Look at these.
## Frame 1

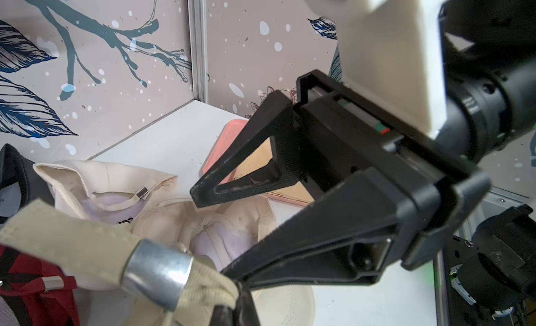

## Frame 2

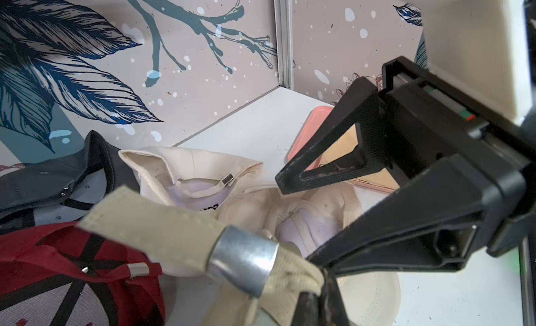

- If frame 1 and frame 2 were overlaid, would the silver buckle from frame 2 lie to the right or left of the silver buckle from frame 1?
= right
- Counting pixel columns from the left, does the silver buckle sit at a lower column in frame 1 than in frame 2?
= yes
